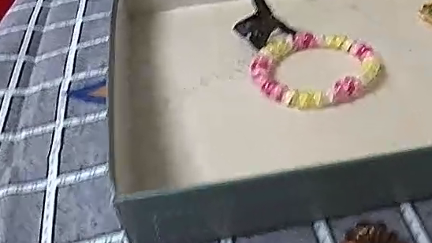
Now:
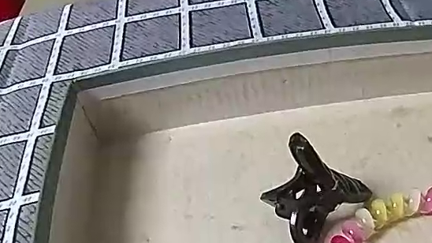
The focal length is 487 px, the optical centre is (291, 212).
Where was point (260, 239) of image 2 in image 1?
[229, 45]
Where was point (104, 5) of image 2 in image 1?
out of view
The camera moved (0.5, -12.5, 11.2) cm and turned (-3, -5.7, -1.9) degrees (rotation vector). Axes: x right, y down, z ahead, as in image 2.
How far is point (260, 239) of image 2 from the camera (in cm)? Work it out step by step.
In image 1: (229, 45)
Lens distortion: too large to triangulate
Depth by eye ≈ 16.4 cm
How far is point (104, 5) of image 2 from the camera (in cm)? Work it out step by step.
In image 1: out of view, so can't triangulate
Depth by eye ≈ 27.2 cm
